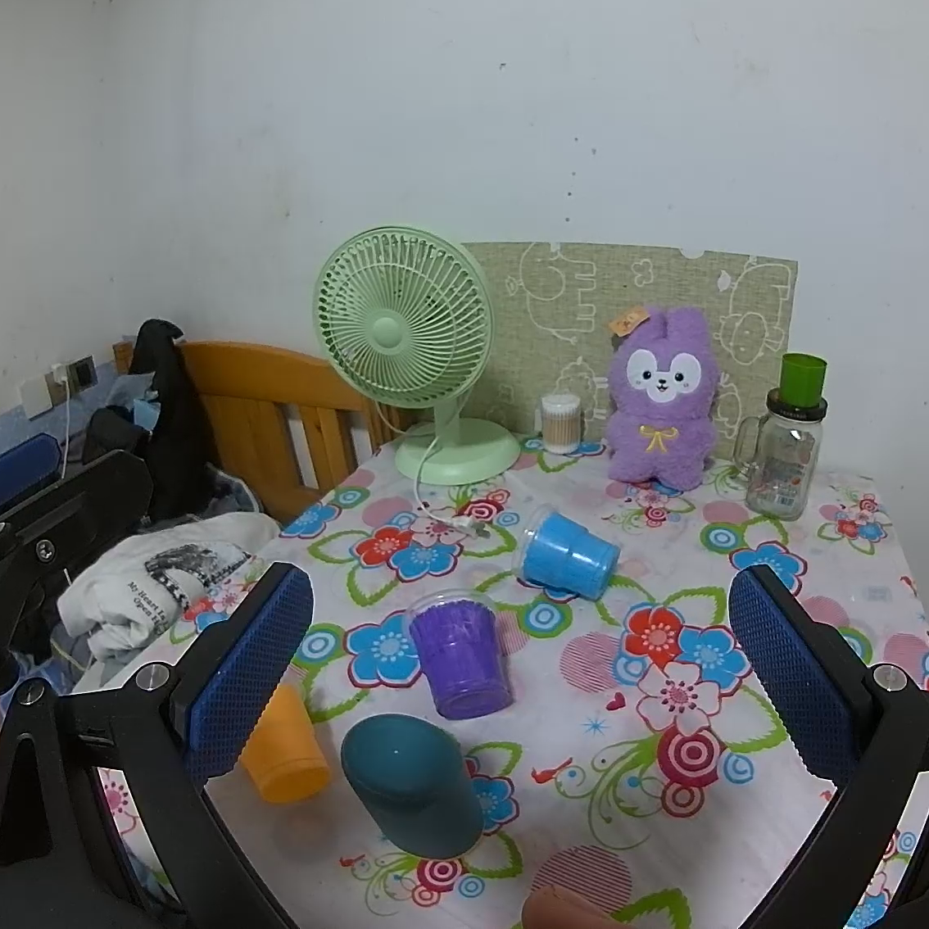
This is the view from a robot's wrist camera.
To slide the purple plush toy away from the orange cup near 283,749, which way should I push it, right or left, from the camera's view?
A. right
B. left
A

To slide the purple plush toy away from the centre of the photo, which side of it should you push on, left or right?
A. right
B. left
B

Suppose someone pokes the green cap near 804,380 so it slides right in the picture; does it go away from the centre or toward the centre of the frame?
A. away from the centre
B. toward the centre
A

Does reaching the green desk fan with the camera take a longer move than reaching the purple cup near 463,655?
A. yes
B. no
A

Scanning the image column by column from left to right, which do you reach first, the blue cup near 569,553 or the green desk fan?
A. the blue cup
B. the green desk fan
B

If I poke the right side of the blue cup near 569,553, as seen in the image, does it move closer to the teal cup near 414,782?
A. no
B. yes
B

